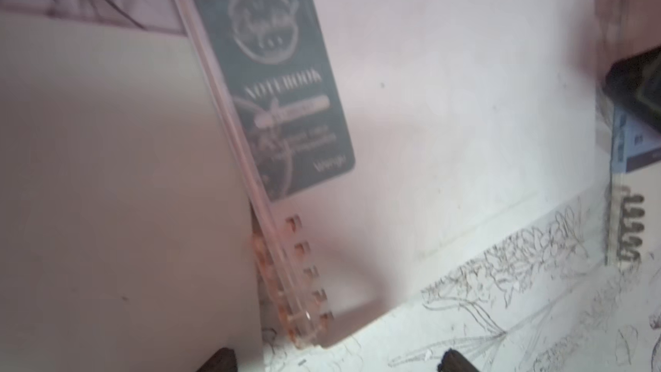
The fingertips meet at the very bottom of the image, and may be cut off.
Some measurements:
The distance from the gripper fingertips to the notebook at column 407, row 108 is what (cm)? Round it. 9 centimeters
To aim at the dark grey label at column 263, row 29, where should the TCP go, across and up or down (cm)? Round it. left: 2 centimeters / up: 10 centimeters
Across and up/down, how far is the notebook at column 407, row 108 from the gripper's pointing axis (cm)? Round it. right: 3 centimeters / up: 8 centimeters
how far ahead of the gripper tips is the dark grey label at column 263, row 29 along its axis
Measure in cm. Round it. 3 centimeters
